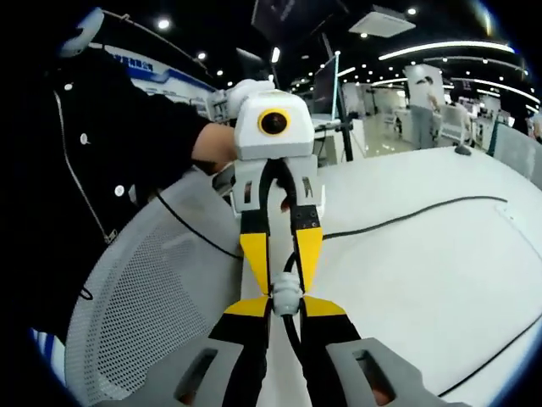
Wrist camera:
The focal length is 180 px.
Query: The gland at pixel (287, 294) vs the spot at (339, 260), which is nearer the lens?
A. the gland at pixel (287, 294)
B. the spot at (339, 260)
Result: A.
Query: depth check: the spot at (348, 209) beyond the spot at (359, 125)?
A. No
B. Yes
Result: A.
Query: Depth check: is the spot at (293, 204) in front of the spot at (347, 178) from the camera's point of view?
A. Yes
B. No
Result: A.
